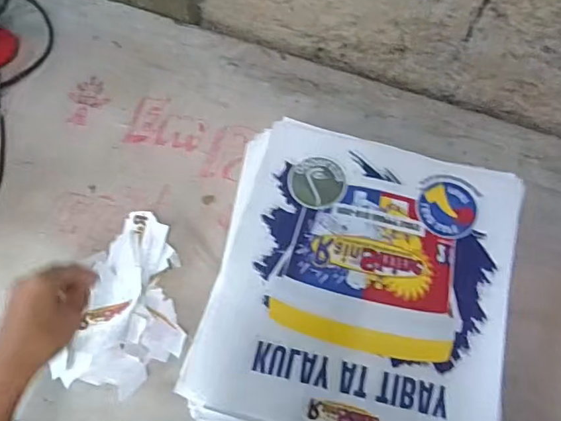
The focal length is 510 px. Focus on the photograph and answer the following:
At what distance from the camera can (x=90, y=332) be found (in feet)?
1.984

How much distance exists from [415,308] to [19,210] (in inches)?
21.35

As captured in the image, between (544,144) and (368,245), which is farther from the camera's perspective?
(544,144)

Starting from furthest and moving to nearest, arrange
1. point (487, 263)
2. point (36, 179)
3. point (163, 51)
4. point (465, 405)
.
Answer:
point (163, 51), point (36, 179), point (487, 263), point (465, 405)

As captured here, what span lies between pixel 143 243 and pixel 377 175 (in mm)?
318

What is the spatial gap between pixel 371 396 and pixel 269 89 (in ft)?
1.501

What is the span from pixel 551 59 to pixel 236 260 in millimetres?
484

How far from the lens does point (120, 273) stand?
0.639m

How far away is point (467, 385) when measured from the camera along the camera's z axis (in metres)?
0.552

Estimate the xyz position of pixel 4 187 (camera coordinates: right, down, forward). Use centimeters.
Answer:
(-38.6, -3.1, 70.8)

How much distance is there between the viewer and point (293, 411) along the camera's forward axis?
548 mm

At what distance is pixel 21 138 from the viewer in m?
0.736

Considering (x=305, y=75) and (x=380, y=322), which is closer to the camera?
(x=380, y=322)

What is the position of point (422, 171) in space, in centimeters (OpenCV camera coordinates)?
(18.8, -5.1, 67.0)

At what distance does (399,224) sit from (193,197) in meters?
0.280

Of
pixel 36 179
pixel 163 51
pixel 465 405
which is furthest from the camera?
pixel 163 51

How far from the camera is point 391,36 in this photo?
732 mm

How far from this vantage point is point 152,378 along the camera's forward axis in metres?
0.595

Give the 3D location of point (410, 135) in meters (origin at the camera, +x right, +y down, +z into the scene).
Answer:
(0.190, -0.109, 0.743)

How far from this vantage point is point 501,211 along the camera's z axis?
0.636 m

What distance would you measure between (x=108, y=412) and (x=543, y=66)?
0.705m

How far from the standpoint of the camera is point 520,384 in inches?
23.41

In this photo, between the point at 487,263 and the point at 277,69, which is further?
the point at 277,69
